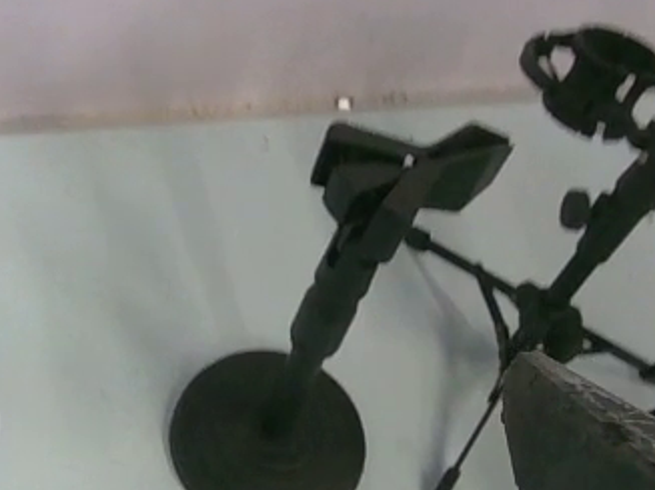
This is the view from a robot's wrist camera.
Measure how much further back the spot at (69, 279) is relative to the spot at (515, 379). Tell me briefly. Roughly 14.7 inches.
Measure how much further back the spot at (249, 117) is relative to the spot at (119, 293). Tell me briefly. Roughly 5.7 inches.
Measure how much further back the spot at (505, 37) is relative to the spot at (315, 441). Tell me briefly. Roughly 9.5 inches.
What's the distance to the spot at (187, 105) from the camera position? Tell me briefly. Close to 25.6 inches.
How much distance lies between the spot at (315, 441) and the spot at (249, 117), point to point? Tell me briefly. About 11.2 inches apart.
